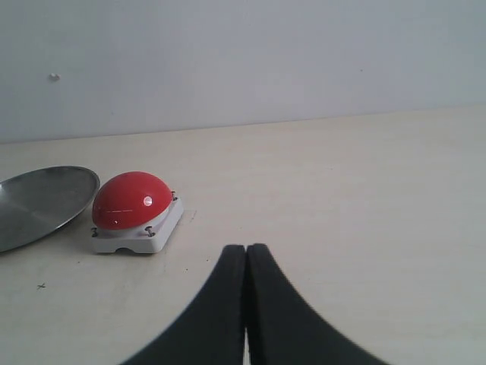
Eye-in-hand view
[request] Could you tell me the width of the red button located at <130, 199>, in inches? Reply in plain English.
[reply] To fit around the red button located at <130, 199>, the fingers should spread 4in.
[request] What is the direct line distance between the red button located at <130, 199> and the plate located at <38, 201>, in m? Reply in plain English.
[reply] The actual distance between the red button located at <130, 199> and the plate located at <38, 201> is close to 0.23m.
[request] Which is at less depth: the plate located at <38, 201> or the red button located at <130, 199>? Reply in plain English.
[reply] Of the plate located at <38, 201> and the red button located at <130, 199>, the camera is closer to the red button.
